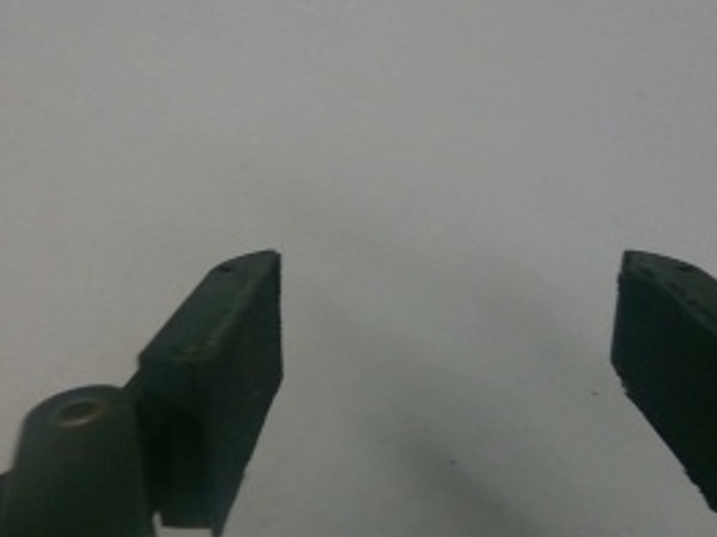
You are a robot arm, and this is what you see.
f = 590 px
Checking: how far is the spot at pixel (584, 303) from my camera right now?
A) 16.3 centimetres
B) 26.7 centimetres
A)

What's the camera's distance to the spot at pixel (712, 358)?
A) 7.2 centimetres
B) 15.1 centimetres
A)

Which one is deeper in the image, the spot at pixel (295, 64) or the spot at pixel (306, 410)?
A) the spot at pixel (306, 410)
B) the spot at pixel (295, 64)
B)

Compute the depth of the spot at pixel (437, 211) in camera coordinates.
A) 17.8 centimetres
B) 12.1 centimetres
A)

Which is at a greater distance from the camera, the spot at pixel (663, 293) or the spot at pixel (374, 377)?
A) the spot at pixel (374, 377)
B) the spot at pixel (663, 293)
A)

